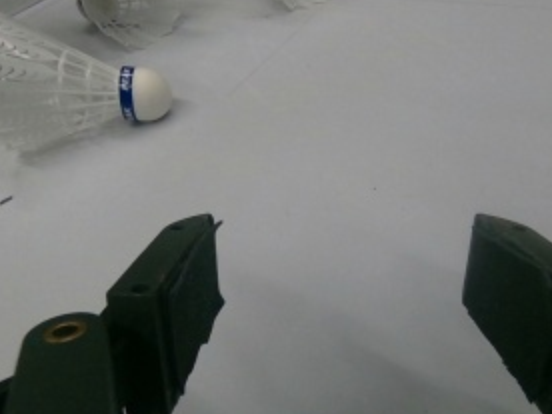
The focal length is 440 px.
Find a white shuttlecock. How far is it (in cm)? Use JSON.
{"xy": [47, 93], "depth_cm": 19.2}
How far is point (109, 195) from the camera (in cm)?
18.9
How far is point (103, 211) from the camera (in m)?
0.182
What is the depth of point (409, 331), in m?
0.131
